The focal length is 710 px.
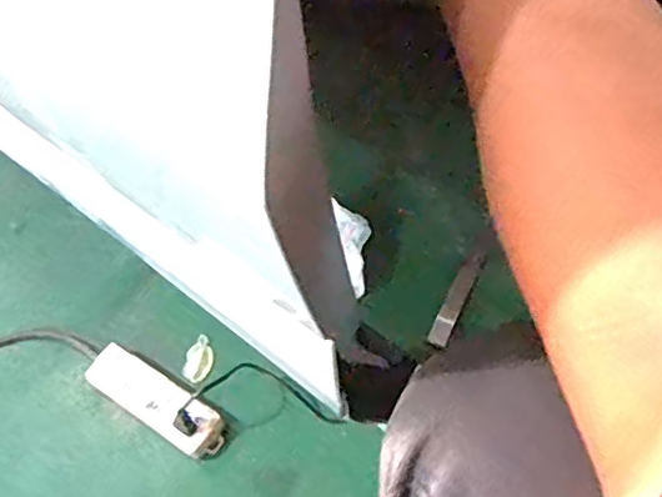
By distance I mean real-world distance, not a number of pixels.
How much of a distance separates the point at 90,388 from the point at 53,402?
0.154ft

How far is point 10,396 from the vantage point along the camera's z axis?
842 millimetres

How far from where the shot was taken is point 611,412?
25.2cm

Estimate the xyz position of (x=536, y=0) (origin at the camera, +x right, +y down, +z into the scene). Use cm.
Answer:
(7.8, -9.4, 26.7)

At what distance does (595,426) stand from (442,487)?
0.07 meters

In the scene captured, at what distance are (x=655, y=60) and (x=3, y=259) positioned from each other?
916 millimetres

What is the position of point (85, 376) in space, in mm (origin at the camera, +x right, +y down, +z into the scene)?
(-285, 149, 820)

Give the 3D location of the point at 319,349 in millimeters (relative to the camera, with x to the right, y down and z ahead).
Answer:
(-6, 54, 380)

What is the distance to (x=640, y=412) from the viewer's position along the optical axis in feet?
0.78

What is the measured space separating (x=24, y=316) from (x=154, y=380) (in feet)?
0.82

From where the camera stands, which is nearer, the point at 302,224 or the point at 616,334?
the point at 616,334

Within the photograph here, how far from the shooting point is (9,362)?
2.827 ft

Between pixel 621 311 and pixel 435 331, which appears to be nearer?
pixel 621 311

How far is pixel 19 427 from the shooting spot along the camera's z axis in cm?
82.3

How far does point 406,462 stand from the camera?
323 millimetres

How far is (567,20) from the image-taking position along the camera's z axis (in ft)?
0.87

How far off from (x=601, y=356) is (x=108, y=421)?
2.213 feet

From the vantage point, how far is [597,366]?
0.27m

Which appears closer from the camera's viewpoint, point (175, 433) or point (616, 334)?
point (616, 334)

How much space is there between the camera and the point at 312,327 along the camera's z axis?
1.263ft

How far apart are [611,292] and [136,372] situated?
0.66 metres
